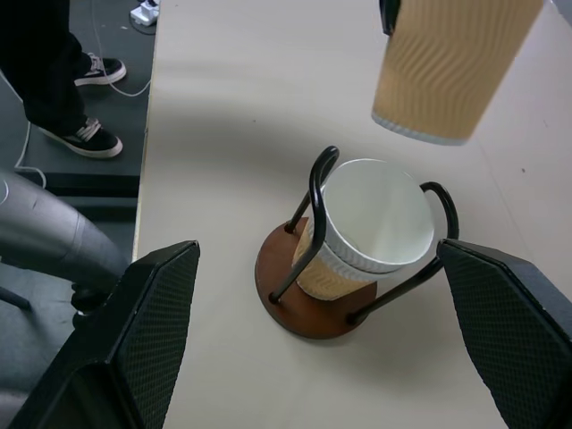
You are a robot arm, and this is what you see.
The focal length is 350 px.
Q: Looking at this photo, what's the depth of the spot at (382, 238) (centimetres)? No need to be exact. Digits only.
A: 26
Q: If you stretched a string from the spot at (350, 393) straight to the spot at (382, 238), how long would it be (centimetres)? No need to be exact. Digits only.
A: 12
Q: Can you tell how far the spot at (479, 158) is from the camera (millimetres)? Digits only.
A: 435
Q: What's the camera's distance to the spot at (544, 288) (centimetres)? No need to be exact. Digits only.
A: 7
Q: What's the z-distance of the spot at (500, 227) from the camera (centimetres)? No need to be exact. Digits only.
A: 39
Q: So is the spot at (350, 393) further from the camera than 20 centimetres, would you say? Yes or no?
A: yes
